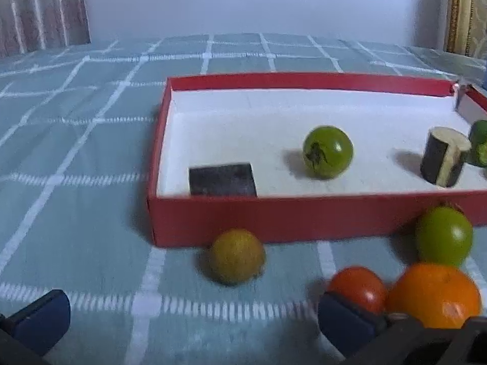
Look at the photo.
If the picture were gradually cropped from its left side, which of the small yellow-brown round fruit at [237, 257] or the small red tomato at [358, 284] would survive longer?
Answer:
the small red tomato
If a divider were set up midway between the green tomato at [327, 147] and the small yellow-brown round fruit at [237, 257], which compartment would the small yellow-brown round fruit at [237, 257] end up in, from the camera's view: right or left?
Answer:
left
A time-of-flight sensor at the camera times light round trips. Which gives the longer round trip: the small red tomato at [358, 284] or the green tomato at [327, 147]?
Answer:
the green tomato
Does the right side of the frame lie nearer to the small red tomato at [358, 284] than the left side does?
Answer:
yes
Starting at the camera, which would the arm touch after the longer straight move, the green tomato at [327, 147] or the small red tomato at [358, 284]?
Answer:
the green tomato
